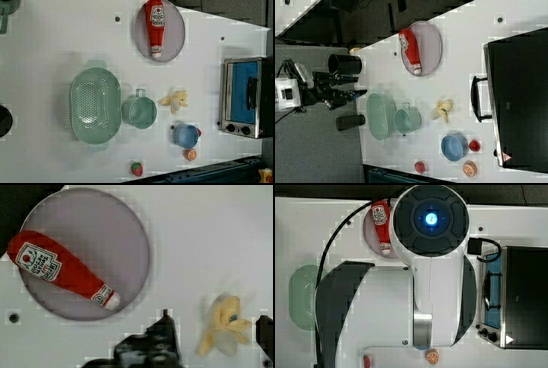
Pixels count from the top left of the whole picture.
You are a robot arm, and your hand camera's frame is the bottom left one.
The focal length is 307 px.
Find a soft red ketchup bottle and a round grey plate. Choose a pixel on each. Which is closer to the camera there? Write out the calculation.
Soft red ketchup bottle: at (61, 270), depth ≈ 53.5 cm
Round grey plate: at (113, 227), depth ≈ 60.1 cm
Depths: 53.5 < 60.1
Closer to the camera: soft red ketchup bottle
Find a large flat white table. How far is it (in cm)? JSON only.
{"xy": [219, 236], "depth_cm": 60.7}
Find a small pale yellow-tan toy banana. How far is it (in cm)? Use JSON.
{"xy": [223, 325], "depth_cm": 60.4}
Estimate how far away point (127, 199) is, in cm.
60.3
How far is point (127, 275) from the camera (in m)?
0.59
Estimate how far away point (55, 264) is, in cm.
53.4
